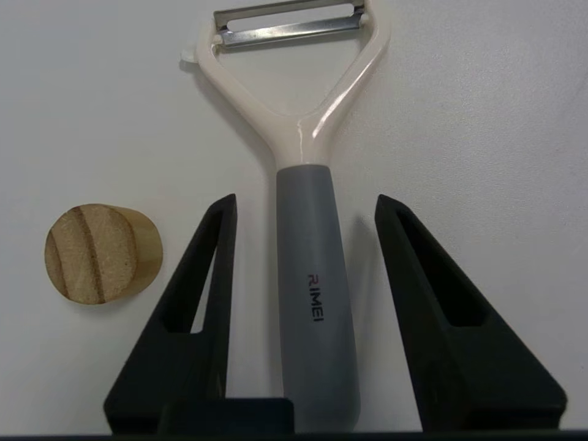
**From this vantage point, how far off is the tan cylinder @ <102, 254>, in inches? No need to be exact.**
5

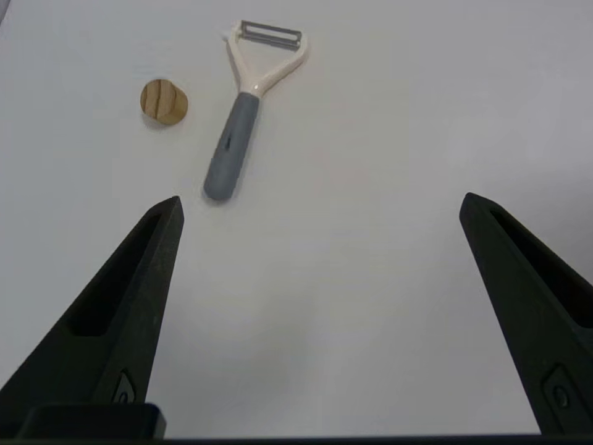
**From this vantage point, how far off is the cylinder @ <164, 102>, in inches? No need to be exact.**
12

